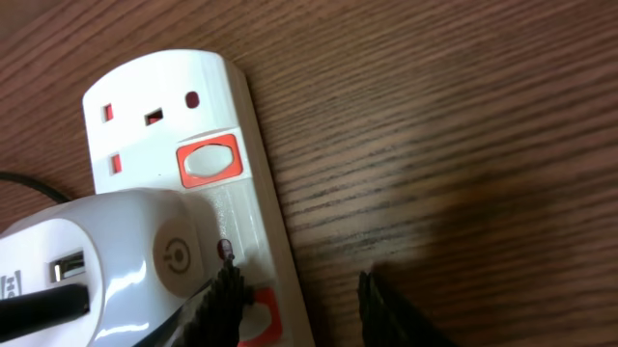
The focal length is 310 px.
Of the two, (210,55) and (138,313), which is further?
(210,55)

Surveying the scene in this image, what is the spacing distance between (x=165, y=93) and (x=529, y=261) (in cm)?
13.6

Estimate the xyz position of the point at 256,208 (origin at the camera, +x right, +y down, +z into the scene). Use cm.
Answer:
(-1.7, 1.2, 10.6)

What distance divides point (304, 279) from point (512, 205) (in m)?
0.07

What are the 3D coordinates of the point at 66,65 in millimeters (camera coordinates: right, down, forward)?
(-136, -61, 176)

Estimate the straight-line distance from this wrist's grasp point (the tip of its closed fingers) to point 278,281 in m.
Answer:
0.01

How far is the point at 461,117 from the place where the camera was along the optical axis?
0.11 meters

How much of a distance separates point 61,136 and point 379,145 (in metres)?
0.17

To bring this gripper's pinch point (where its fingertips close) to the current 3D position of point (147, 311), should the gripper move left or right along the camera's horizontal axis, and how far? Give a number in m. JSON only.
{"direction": "left", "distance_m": 0.037}

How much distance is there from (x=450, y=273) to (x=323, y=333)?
0.163 feet

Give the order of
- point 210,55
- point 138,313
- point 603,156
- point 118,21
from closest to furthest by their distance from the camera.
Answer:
point 138,313
point 603,156
point 210,55
point 118,21

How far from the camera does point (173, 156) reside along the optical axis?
112 millimetres

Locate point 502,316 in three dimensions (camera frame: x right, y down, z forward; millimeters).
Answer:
(62, 45, 97)

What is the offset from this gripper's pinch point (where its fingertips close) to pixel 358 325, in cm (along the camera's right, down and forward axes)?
(1.9, 1.9, 1.6)

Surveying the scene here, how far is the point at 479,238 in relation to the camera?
0.333ft

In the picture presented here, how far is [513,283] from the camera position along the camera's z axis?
9.7 centimetres

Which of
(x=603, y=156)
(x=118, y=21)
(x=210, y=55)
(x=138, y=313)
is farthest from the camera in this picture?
(x=118, y=21)

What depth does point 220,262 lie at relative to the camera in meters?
0.10

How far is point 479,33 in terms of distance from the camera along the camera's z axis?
0.11 metres

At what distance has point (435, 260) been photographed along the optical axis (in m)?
0.10

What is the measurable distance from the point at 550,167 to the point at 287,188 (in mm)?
89

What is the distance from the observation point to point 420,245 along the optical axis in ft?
0.35

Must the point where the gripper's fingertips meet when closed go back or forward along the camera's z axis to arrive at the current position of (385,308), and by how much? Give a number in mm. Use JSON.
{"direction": "back", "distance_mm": 24}

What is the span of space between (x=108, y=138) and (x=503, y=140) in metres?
0.14

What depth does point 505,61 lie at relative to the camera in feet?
0.34

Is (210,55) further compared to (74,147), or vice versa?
(74,147)

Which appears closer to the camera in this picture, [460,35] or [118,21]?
[460,35]
